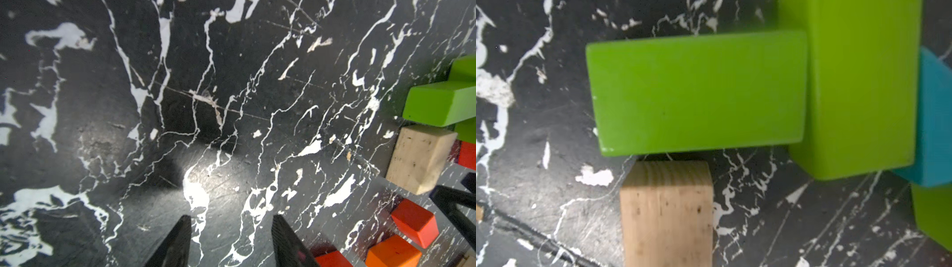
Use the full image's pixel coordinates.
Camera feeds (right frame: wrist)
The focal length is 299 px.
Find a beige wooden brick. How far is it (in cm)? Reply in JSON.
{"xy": [666, 253], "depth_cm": 10.0}
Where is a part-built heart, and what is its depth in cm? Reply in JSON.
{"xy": [858, 41], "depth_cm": 8.2}
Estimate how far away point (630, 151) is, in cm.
8.9
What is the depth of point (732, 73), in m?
0.08
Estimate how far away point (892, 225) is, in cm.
13.2
